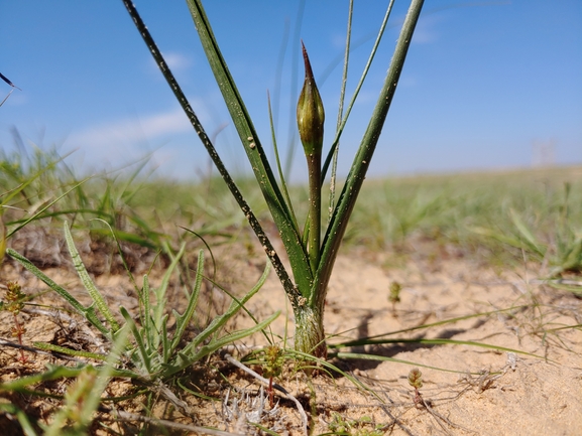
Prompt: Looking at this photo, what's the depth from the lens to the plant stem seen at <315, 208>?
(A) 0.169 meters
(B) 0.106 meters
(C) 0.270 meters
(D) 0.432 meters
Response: A

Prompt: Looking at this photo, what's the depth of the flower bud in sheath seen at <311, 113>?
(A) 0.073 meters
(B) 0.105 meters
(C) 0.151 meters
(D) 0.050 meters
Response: C

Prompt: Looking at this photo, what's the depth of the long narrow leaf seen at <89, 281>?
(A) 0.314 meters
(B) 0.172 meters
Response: B

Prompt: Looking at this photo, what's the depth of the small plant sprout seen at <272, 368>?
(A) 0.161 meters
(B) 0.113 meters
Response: A

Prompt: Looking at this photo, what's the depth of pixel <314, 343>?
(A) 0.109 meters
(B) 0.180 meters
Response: B

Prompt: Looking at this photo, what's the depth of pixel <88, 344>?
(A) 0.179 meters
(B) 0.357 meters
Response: A

